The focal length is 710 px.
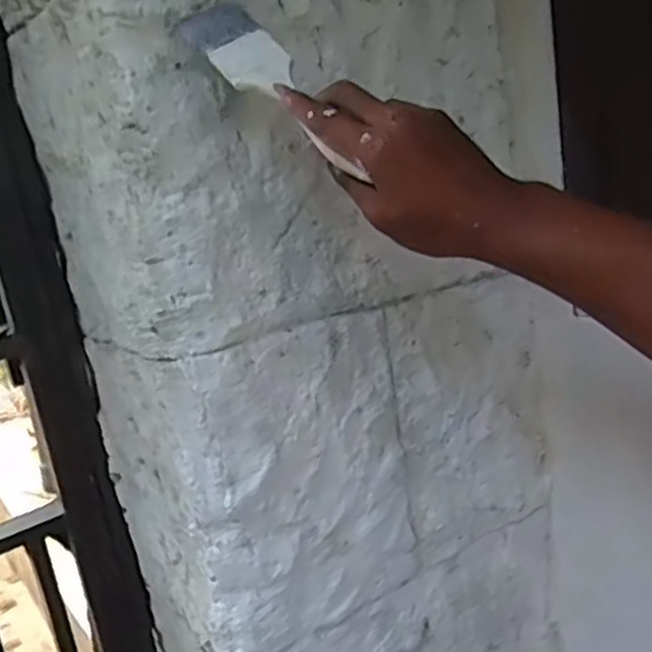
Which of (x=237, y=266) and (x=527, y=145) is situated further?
(x=527, y=145)

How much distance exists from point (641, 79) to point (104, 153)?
477 millimetres

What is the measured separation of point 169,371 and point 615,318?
35.4cm

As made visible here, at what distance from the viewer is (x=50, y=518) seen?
784 mm

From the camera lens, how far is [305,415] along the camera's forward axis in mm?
650

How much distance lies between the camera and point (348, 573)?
27.61 inches

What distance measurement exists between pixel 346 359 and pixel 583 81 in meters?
0.358

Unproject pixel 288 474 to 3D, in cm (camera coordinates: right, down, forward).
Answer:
(-3.4, 13.5, 64.5)

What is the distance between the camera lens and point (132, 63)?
541mm

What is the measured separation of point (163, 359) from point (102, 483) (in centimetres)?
27.8

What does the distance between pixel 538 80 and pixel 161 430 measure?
0.512m

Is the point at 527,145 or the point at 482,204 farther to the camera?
the point at 527,145

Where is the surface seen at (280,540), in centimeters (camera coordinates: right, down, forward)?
(-4.2, 19.7, 65.1)

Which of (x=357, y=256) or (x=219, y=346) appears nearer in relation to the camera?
(x=219, y=346)

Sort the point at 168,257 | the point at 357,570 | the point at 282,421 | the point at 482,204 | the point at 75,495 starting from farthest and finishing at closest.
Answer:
the point at 75,495
the point at 357,570
the point at 282,421
the point at 168,257
the point at 482,204

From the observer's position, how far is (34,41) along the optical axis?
644mm

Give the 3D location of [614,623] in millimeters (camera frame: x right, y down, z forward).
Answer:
(352, 363, 839)

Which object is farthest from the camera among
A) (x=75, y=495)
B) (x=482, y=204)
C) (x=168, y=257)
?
(x=75, y=495)

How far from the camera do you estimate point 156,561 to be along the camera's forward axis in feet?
2.604

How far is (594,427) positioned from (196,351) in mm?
458

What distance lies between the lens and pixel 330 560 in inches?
27.14

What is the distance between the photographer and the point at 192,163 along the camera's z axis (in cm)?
56.9

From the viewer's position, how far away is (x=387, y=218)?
469 mm
